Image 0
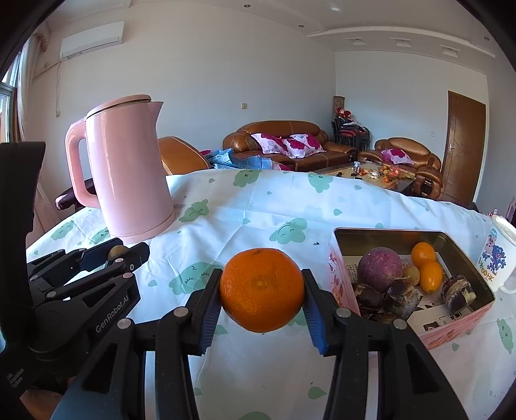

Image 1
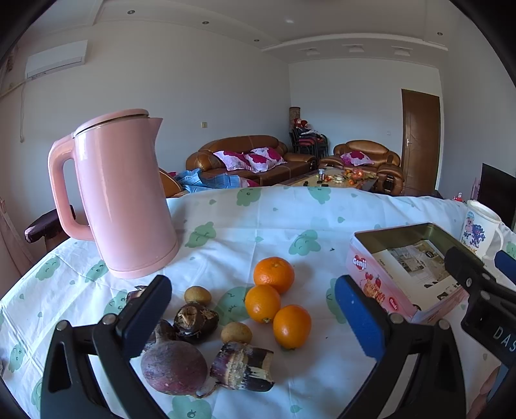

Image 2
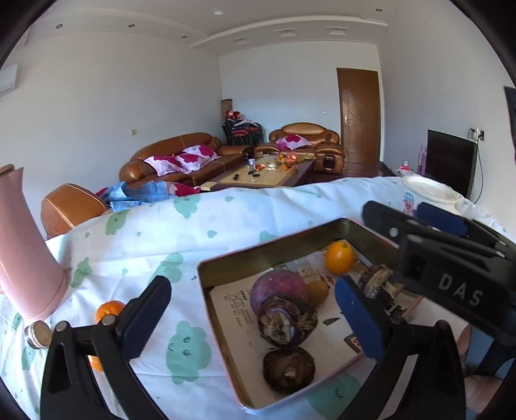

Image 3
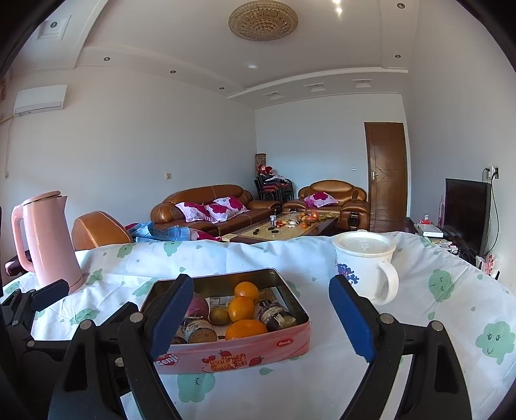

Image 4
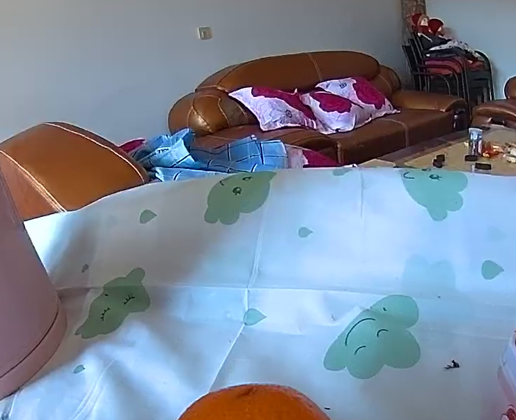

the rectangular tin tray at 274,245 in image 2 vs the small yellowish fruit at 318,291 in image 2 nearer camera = The small yellowish fruit.
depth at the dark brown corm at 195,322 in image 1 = 16 centimeters.
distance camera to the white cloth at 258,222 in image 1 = 34 centimeters.
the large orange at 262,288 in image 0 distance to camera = 9 centimeters.
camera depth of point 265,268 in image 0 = 9 centimeters.
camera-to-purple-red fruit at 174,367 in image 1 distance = 10 centimeters.
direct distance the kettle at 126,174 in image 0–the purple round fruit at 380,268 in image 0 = 35 centimeters.
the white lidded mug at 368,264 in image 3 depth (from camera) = 23 centimeters.
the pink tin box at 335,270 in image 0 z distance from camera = 19 centimeters.
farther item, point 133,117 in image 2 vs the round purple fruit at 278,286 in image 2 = Point 133,117 in image 2.
